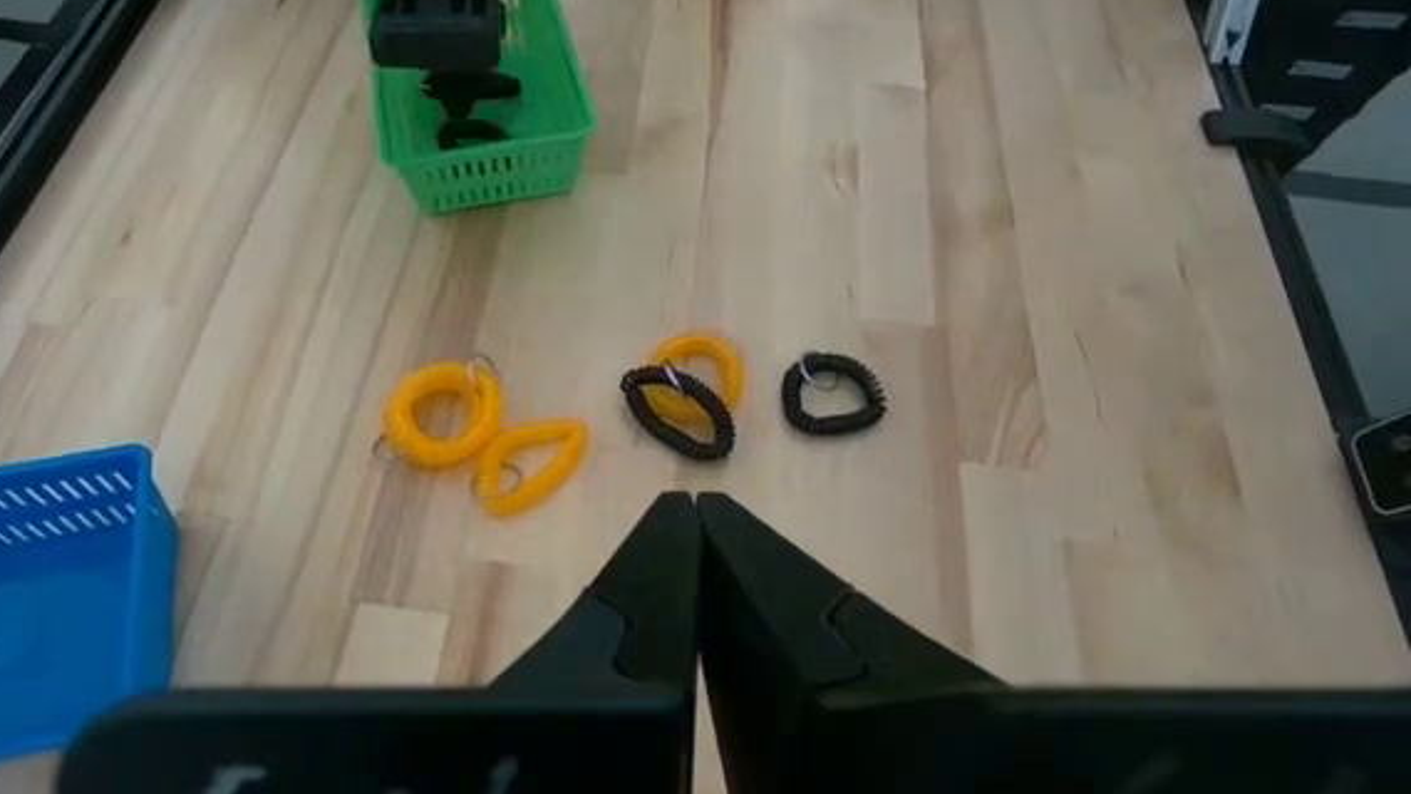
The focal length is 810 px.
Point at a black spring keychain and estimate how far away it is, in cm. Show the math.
Position in the image: (819, 363)
Edge pixels: (782, 394), (884, 394)
Size in the image = 884 - 782 = 102 px
Real size ≈ 5.2 cm
Depth = focal length * real size / size in the image = 810 * 5.2 / 102 = 41.3 cm
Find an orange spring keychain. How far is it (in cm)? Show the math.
Position in the image: (450, 378)
Edge pixels: (385, 414), (502, 414)
Size in the image = 502 - 385 = 117 px
Real size ≈ 5.5 cm
Depth = focal length * real size / size in the image = 810 * 5.5 / 117 = 38.1 cm
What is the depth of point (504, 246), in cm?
45.7
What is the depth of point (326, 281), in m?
0.443
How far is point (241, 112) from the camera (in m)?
0.506
